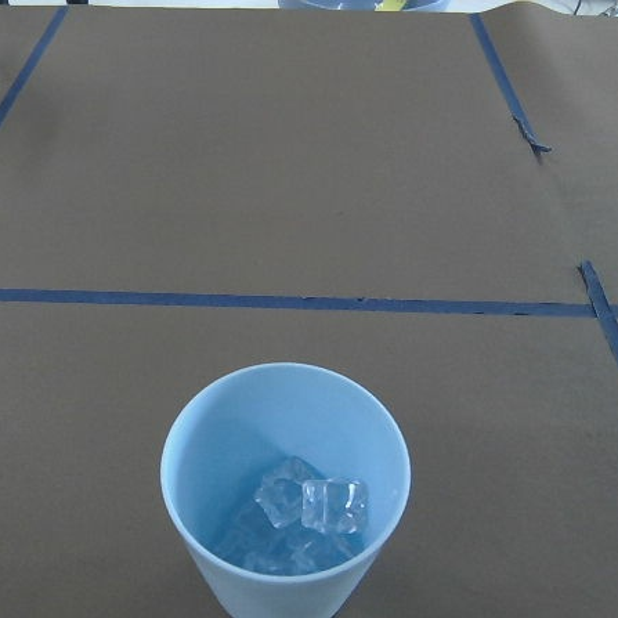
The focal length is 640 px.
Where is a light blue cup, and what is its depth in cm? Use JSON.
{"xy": [267, 414], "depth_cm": 23.6}
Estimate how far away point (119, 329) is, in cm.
35.1
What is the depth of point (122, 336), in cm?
34.7
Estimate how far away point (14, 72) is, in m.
0.545
